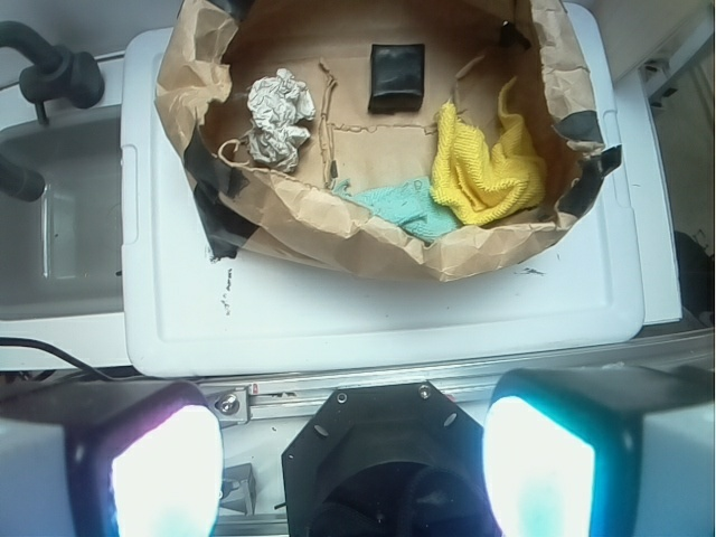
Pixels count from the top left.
[request] Can you tell how far the spot at pixel <448, 21> is from the camera? Measure in millimetres. Format: JSON
[reply] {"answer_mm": 296}
[request] how far away is the spot at pixel <326, 48> from the camera in this shot
Measure in millimetres. Format: JSON
[reply] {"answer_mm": 306}
[request] i need the depth for the spot at pixel <584, 229>
Measure in millimetres. Format: JSON
[reply] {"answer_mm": 299}
[request] Where along the depth axis is the spot at pixel <606, 340>, counting from the camera? Measure in millimetres. Format: JSON
[reply] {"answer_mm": 289}
[request] Between the spot at pixel <524, 134> and the spot at pixel <326, 48>, what's the distance? Measure in millimetres. Format: JSON
[reply] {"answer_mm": 177}
[request] Estimate the camera's range to the spot at pixel <355, 65>. Measure in millimetres. Format: JSON
[reply] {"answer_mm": 305}
[request] How far does the spot at pixel <340, 62> lie from the point of view of this shot? Measure in millimetres. Format: JSON
[reply] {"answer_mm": 306}
